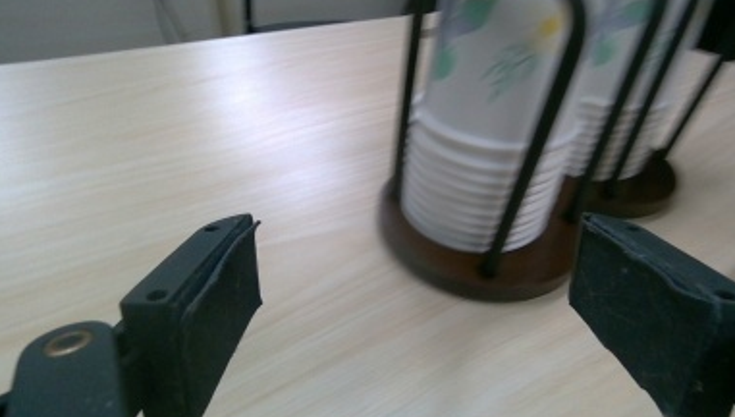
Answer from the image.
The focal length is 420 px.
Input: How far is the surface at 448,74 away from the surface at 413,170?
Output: 4.9 centimetres.
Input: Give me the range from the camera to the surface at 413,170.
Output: 19.3 centimetres.
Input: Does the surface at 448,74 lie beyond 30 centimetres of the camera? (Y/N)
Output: N.
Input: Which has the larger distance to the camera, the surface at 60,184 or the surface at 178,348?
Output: The surface at 60,184.
